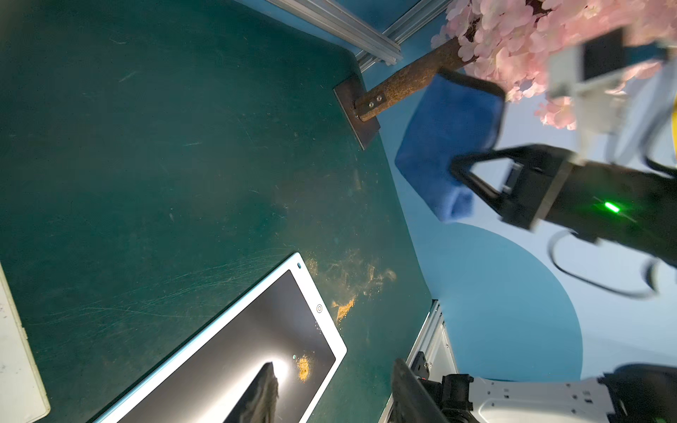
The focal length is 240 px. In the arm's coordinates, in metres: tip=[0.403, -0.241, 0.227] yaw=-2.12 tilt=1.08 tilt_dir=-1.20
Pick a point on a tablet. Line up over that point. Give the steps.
Tablet: pixel (278, 326)
Going straight down, the gripper lands at: (173, 329)
Error right in the image ≈ 0.122 m
Error up in the image ≈ -0.005 m
Image right, in the arm's axes = (cos(yaw), sin(yaw)) = (cos(-2.12), sin(-2.12)) = (-0.522, -0.853)
Image up, in the arm's axes = (-sin(yaw), cos(yaw)) = (0.853, -0.522)
Move = error right × image right + error up × image up = 0.122 × (-0.522, -0.853) + (-0.005) × (0.853, -0.522) = (-0.068, -0.101) m
Target = tip + move = (0.403, -0.241) + (-0.068, -0.101) = (0.335, -0.342) m
Length of the move = √((-0.068)² + (-0.101)²) = 0.122 m
Lined up already (within 0.02 m)? 0.122 ≥ 0.02, so no
